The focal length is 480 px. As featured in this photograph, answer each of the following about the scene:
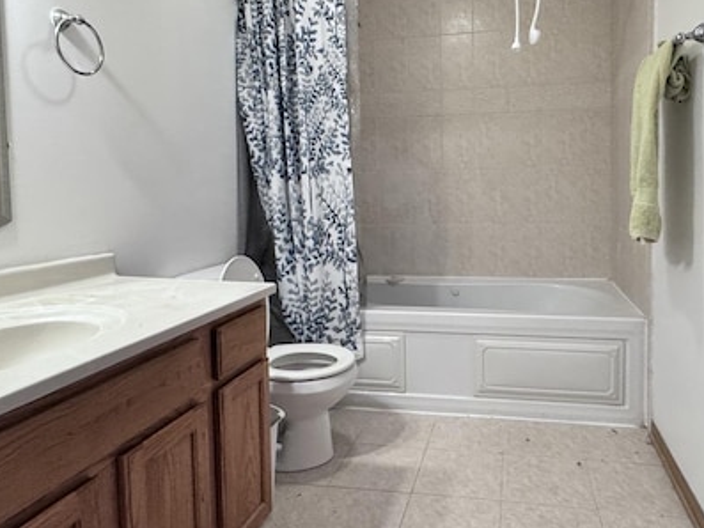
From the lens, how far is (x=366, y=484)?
6.03 feet

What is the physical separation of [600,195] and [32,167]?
2.64 metres

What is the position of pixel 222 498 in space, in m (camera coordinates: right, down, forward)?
(-0.30, 0.56, 1.28)

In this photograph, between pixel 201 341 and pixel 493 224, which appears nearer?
pixel 201 341

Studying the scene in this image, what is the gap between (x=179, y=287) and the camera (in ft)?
4.62

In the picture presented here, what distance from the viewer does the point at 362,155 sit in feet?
10.3

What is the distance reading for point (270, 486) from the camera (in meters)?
1.52

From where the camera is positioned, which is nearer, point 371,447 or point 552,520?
point 552,520

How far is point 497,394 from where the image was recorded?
7.36 ft

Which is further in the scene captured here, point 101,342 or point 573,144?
point 573,144

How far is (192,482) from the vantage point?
1.19m

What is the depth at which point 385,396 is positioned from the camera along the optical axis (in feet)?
7.98

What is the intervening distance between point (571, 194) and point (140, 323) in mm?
2457

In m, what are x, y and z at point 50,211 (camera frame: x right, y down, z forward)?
(-0.81, -0.15, 1.43)

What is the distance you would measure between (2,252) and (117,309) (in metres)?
0.38

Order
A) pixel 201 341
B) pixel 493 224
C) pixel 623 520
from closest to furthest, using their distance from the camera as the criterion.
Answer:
pixel 201 341
pixel 623 520
pixel 493 224

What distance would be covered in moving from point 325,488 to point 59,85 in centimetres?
154

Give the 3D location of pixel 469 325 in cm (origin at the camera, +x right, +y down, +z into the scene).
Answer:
(56, 28, 223)

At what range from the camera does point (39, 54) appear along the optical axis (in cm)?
138

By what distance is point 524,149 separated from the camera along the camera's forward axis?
109 inches

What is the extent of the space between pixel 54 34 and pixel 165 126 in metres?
0.48

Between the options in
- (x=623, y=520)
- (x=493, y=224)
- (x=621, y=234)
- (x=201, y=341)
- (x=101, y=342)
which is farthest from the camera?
(x=493, y=224)

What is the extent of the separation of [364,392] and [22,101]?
179cm
